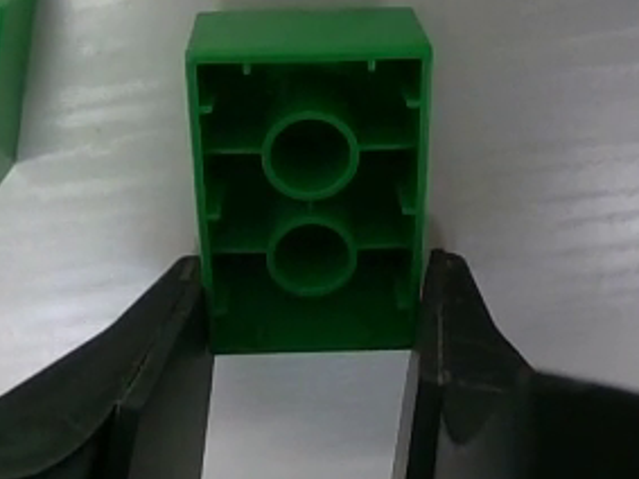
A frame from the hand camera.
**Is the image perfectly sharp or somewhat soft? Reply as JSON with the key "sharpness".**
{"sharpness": "somewhat soft"}

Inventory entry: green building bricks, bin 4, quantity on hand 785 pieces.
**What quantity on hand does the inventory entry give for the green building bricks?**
The entry gives 785 pieces on hand.

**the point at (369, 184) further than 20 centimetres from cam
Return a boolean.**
False

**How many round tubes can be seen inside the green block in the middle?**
Two round tubes

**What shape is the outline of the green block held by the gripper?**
Its outline is roughly rectangular.

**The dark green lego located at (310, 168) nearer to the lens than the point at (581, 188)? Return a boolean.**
True

